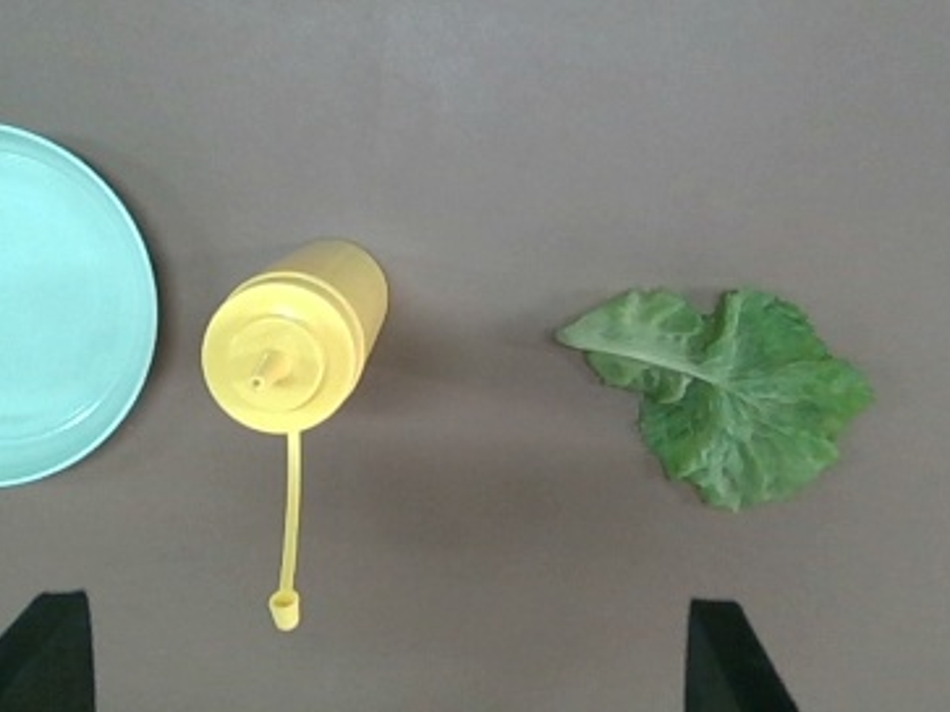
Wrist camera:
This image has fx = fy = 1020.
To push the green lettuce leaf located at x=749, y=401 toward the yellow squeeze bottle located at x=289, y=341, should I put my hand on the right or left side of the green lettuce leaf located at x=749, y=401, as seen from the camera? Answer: Right.
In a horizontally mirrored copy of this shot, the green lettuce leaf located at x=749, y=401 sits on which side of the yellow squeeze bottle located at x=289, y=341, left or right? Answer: Left.
